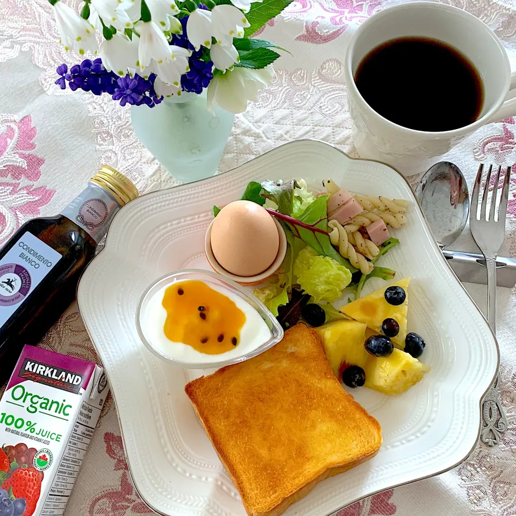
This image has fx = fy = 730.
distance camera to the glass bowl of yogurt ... 17.9 inches
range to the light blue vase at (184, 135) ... 17.8 inches
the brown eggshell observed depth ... 17.7 inches
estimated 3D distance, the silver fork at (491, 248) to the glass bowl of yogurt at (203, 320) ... 7.7 inches
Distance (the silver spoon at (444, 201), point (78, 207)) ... 9.6 inches
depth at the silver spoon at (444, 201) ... 19.5 inches
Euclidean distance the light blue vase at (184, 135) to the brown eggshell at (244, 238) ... 3.0 inches
